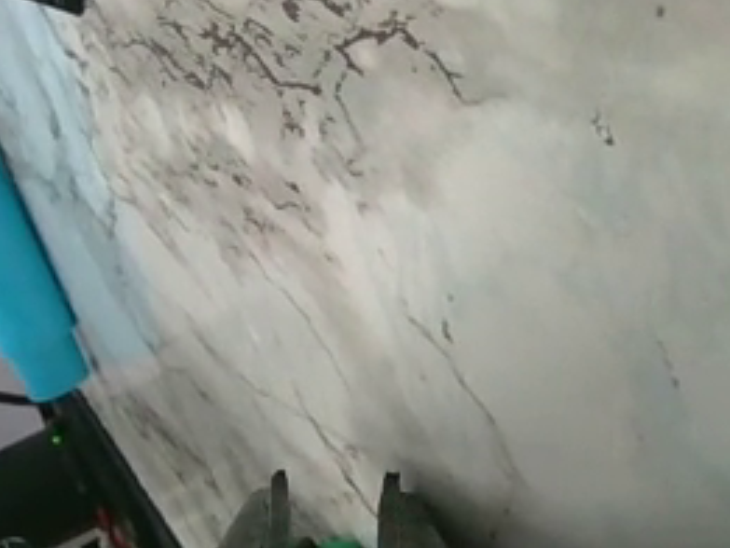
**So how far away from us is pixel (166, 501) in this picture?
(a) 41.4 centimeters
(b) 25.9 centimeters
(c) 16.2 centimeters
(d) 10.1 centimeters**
a

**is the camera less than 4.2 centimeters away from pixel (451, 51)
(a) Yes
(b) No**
b

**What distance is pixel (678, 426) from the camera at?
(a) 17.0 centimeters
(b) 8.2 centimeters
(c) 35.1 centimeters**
b

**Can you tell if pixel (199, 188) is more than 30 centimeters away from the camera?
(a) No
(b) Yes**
a

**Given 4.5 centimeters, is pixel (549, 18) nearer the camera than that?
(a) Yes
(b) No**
b

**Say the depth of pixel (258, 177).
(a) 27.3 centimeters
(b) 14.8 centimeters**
b

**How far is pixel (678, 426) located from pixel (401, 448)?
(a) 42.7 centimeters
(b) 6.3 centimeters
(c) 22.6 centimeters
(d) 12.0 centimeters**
b

